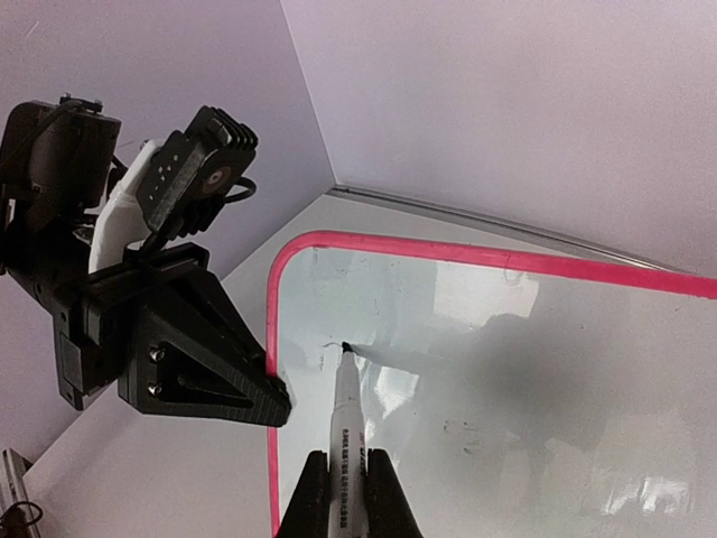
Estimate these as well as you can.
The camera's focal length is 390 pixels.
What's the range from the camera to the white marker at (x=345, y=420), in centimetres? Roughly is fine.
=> 10 cm.
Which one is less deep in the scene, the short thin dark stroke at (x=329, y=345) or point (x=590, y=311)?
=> Point (x=590, y=311).
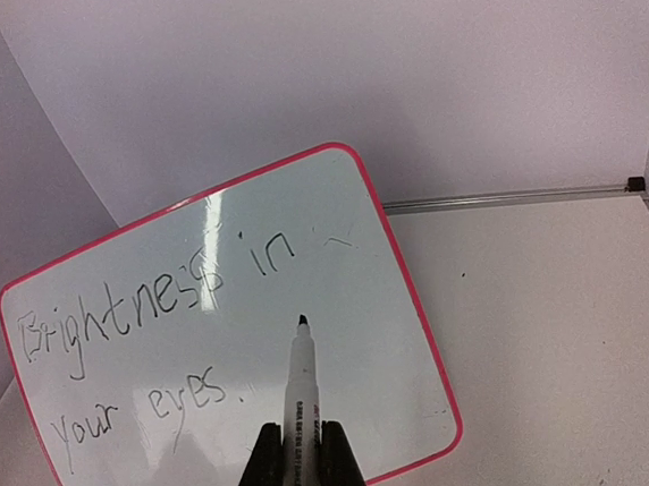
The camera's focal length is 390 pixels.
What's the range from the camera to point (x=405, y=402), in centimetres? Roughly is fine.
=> 31 cm.
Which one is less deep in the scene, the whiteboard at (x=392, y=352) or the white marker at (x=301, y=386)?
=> The white marker.
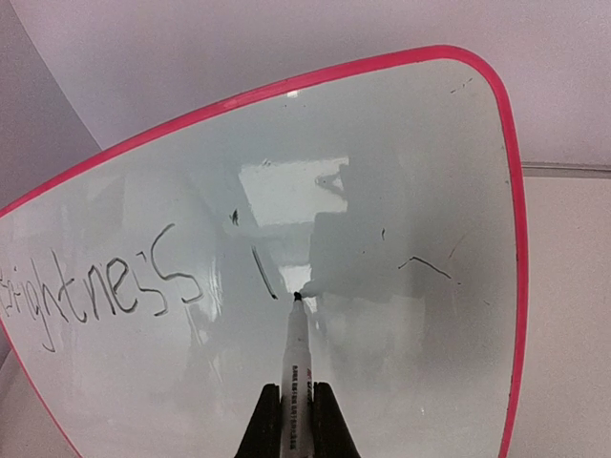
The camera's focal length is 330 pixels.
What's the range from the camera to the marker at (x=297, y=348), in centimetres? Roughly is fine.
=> 11 cm.
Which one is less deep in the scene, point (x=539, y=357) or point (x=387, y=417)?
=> Point (x=387, y=417).
